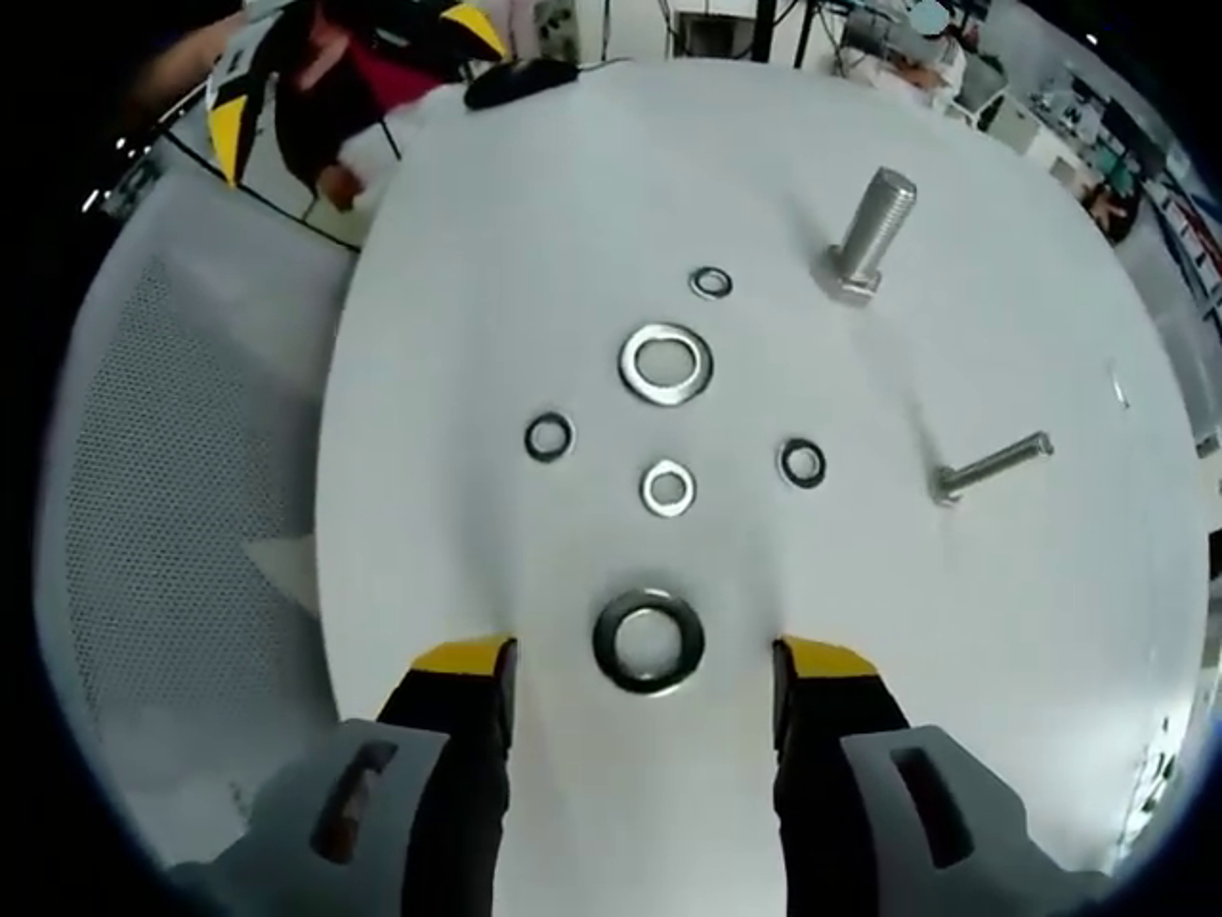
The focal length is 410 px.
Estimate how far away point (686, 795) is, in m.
0.102
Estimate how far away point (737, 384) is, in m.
0.142
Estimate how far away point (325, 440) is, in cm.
14.7
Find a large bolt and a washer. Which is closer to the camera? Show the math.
Large bolt: at (888, 201), depth ≈ 10.0 cm
Washer: at (669, 396), depth ≈ 14.2 cm
Comparison: 10.0 < 14.2
Closer: large bolt
